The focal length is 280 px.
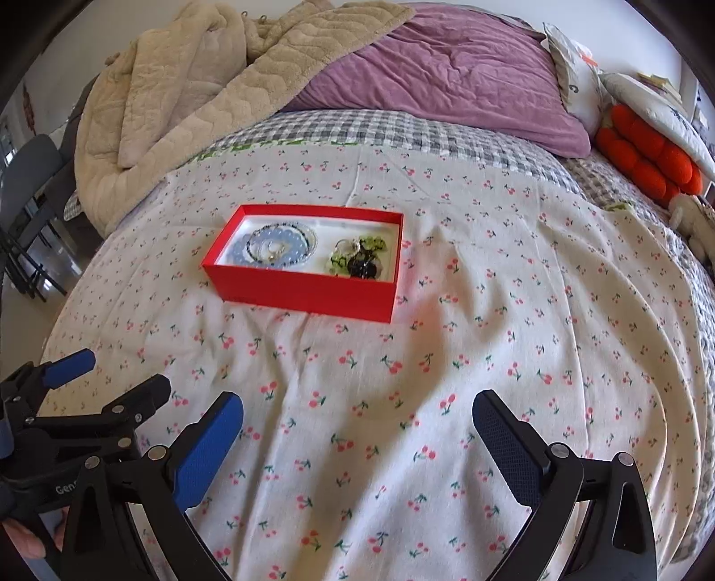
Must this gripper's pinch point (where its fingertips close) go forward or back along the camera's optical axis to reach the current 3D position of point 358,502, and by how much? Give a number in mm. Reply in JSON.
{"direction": "forward", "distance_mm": 21}

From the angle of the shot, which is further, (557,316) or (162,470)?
(557,316)

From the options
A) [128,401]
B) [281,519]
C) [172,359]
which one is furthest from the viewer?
[172,359]

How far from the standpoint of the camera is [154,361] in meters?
0.22

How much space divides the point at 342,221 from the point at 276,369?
0.513ft

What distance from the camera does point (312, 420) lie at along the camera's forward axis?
0.20m

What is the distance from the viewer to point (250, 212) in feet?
0.91

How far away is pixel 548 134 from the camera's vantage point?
1.434ft

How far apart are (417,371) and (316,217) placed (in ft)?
0.59

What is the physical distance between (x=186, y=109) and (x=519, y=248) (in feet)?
2.87

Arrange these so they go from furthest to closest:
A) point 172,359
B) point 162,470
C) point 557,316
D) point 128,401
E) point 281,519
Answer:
point 557,316, point 172,359, point 281,519, point 128,401, point 162,470

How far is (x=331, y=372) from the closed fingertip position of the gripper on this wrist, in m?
0.10

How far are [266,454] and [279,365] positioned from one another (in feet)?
0.25

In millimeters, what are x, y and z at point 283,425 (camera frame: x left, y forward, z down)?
(59, 198, 88)

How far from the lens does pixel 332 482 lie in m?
0.17

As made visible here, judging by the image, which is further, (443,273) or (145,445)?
(443,273)

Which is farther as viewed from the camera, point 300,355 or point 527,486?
point 300,355

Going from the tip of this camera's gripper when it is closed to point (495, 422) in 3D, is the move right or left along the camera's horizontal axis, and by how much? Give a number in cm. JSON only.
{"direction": "right", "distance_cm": 5.1}

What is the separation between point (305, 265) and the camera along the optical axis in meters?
0.24

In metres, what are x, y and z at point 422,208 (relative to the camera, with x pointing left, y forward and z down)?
(-0.079, 0.317, -0.132)

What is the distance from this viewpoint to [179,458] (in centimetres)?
6.3

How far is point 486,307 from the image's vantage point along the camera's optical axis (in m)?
0.24

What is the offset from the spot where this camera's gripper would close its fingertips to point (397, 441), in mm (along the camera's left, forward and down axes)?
(-25, 43, 50)

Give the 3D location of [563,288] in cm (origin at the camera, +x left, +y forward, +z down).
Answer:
(-24.6, 26.3, -3.2)

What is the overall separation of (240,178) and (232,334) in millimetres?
295

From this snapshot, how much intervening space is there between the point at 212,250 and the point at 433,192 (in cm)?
30.2

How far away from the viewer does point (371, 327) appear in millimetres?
247
